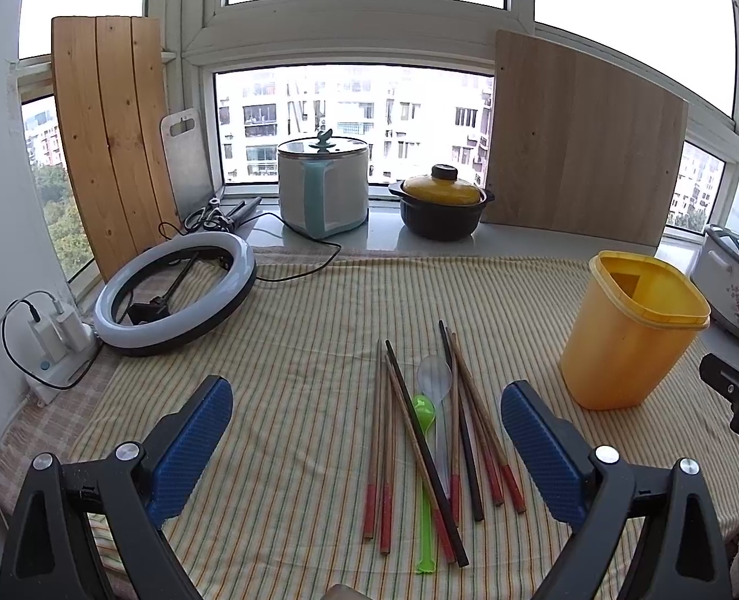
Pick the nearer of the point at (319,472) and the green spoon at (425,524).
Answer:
Should be the green spoon at (425,524).
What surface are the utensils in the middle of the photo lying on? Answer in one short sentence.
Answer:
They are lying on a striped cloth.
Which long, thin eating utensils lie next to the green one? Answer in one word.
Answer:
Chopsticks
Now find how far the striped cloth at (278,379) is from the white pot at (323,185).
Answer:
About 298 mm apart.
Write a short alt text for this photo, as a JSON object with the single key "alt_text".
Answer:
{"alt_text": "Chopsticks and two spoons on a striped cloth by a window, with a yellow tub, a ring light and cooking pots around them"}
